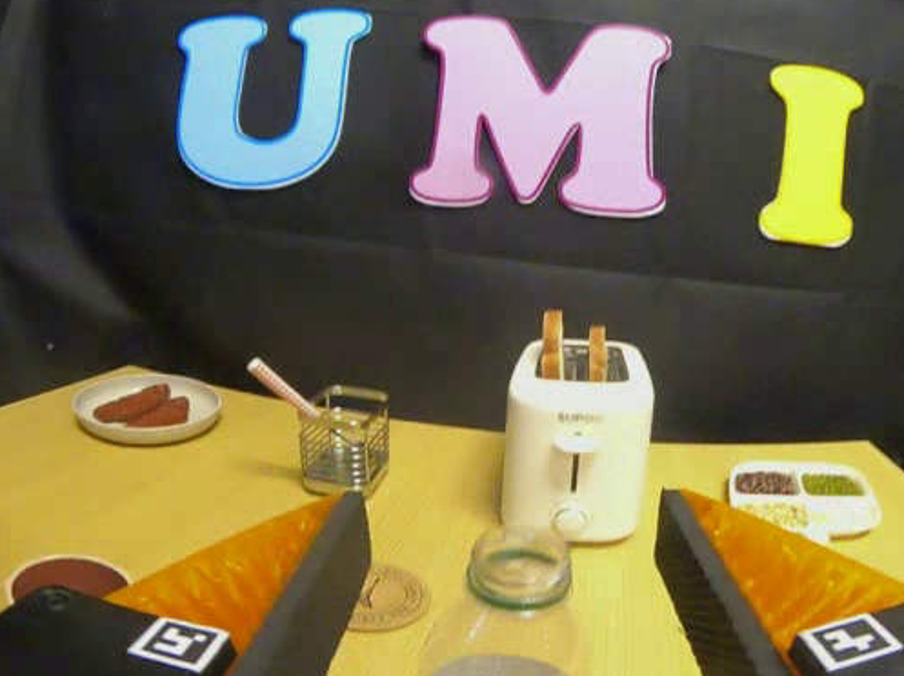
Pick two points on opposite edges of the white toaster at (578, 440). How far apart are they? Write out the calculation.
Real span ≈ 10.9 cm
Edges: (506, 435), (648, 445)
Span in the image = √((648 − 506)² + (445 − 435)²) = 142 px
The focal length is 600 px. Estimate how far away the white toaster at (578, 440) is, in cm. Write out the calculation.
Distance from the camera = focal length × real span ÷ span in the image = 600 × 10.9 ÷ 142 = 46.1 cm
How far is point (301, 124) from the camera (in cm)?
78.9
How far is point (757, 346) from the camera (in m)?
0.759
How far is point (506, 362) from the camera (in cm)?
77.8
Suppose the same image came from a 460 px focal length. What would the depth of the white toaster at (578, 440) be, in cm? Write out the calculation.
Distance from the camera = focal length × real span ÷ span in the image = 460 × 10.9 ÷ 142 = 35.3 cm
